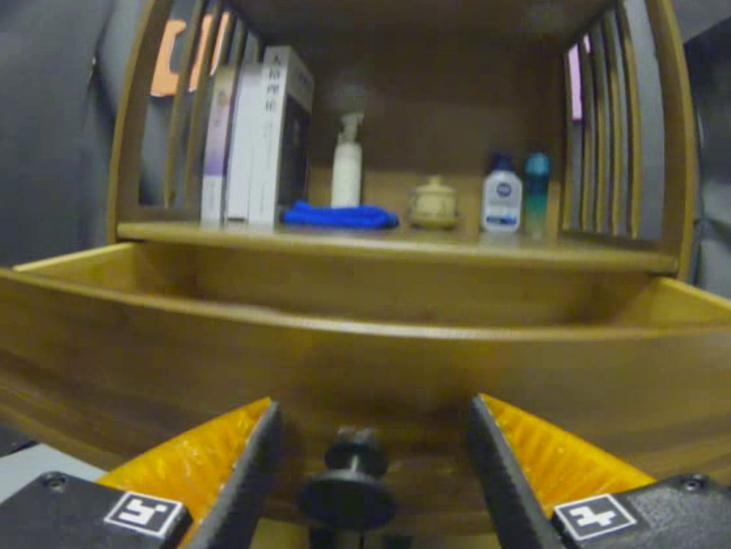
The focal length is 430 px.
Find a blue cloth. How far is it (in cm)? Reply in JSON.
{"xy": [354, 216], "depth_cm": 54.8}
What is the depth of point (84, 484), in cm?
6.6
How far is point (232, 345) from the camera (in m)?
0.157
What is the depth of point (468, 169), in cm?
67.6
